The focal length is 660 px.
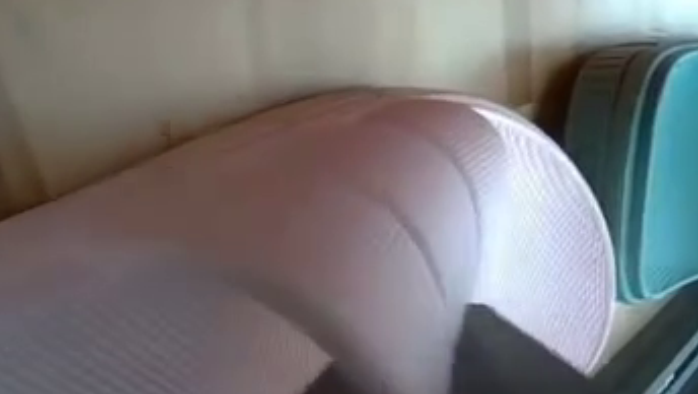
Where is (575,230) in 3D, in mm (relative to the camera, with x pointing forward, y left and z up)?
(141, -49, -7)

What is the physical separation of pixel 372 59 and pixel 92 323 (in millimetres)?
82

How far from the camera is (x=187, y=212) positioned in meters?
0.09

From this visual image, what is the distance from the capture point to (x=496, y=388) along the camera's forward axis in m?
0.08

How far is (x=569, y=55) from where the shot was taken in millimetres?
196

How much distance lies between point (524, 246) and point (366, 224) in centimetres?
4.9

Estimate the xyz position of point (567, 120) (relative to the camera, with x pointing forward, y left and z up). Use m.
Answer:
(0.199, -0.067, 0.023)

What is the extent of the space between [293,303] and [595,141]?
13.3cm

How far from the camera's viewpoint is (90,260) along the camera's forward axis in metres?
0.09

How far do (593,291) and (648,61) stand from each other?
81 millimetres

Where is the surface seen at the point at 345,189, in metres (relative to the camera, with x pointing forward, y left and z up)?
(0.101, 0.000, 0.001)

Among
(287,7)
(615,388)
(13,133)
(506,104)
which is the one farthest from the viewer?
(615,388)

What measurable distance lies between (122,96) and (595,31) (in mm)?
155

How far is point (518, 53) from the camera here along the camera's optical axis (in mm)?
177

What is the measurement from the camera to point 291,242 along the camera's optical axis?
0.303 ft

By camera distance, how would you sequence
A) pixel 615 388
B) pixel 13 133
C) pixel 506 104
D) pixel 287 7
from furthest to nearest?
pixel 615 388
pixel 506 104
pixel 287 7
pixel 13 133

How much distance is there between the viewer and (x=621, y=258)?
188 millimetres

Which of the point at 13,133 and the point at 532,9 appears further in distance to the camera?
the point at 532,9

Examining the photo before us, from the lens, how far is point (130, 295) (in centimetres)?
8.5

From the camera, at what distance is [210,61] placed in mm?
115

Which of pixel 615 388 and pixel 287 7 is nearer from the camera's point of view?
pixel 287 7

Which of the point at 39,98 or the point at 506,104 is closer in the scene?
the point at 39,98
